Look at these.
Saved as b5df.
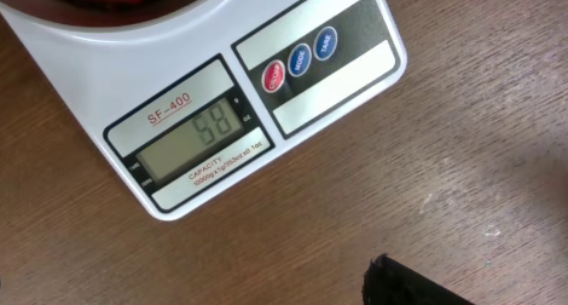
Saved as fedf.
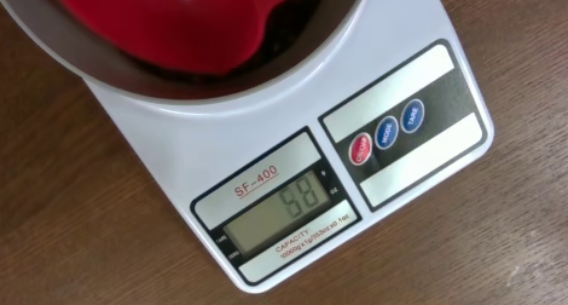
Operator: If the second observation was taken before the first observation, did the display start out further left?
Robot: no
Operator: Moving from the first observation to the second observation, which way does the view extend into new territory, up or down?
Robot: up
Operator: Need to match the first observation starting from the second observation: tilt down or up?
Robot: down
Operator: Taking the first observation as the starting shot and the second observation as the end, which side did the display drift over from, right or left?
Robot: left
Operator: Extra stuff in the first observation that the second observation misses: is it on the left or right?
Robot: right
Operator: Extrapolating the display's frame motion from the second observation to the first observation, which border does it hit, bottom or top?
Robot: top
